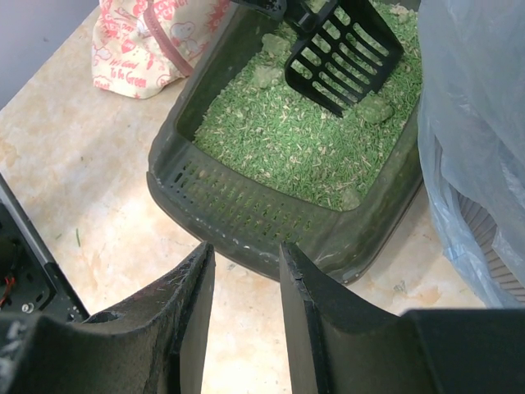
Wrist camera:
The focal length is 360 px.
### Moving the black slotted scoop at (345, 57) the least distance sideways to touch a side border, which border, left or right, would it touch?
right

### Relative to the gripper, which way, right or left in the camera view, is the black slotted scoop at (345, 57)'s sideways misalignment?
right

